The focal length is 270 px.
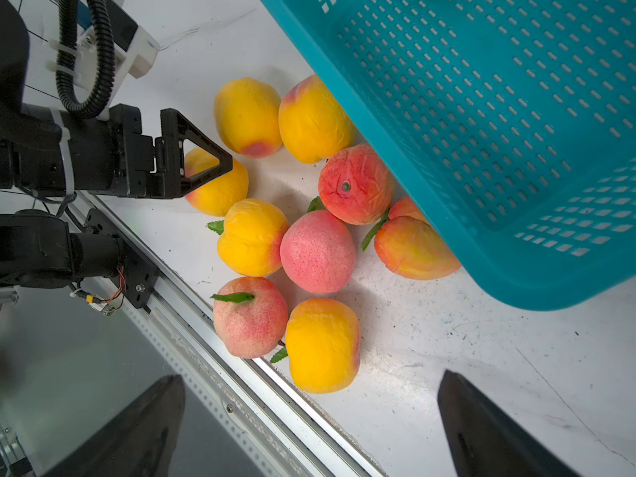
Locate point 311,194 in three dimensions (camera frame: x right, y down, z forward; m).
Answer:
(-0.008, -0.049, 0.315)

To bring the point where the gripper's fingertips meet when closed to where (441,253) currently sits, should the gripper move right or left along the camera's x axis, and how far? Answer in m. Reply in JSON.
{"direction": "right", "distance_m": 0.093}

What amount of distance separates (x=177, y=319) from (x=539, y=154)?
0.45m

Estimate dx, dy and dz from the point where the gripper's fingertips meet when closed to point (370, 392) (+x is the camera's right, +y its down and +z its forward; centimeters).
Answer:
(5.6, 9.7, 18.0)

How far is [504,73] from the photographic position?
245mm

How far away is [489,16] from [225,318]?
1.195 ft

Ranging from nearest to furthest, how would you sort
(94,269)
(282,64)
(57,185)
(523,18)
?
(57,185), (523,18), (282,64), (94,269)

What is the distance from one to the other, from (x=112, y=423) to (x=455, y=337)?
25.9cm

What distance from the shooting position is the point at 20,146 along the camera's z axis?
0.17 metres

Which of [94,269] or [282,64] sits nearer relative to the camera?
[282,64]

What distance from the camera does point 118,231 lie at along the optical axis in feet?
1.42

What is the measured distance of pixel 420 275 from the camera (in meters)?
0.22

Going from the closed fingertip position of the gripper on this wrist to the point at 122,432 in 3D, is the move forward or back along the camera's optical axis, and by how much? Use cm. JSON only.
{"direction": "back", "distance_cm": 2.8}

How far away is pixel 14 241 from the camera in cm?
29.7

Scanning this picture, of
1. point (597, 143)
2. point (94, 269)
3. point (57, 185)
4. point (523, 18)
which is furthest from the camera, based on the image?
point (94, 269)

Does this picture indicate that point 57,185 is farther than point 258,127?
No

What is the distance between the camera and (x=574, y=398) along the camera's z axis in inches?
8.55

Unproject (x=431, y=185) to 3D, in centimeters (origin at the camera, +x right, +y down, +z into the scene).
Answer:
(7.2, -3.1, 17.1)

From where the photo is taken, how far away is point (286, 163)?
1.082ft

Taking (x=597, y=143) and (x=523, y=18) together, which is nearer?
(x=597, y=143)

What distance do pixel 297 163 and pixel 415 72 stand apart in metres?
0.15

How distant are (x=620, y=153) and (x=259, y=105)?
1.001ft

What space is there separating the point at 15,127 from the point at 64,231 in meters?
0.23

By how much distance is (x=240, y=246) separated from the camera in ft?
0.87

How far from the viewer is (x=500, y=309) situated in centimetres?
23.9

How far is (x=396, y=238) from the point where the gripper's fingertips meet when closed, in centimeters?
13.9

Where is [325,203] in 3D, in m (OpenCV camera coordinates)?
(0.007, -0.030, 0.246)
